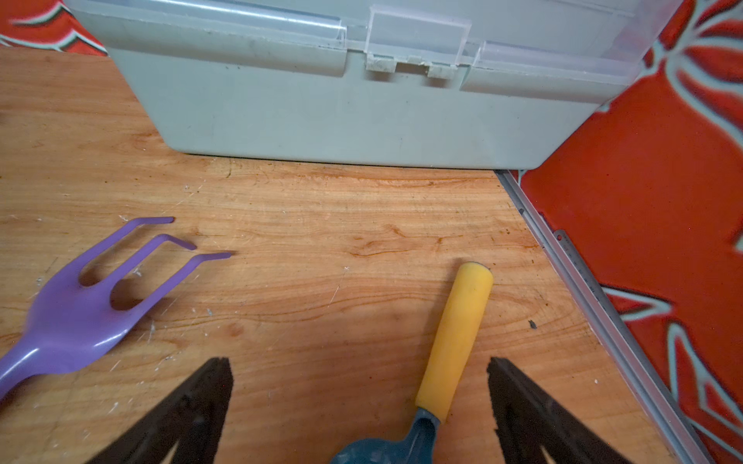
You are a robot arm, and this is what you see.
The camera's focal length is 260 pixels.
**Question:** Project the centers of the yellow handle and the purple rake onto the image's horizontal axis. Which end of the resulting interval, left or right, comes from the purple rake?
(a) left
(b) right
**Answer:** a

**Question:** Which sideways nudge to the yellow handle is the risky one with the purple rake nearby, left or right from the camera's view?
(a) right
(b) left
**Answer:** b

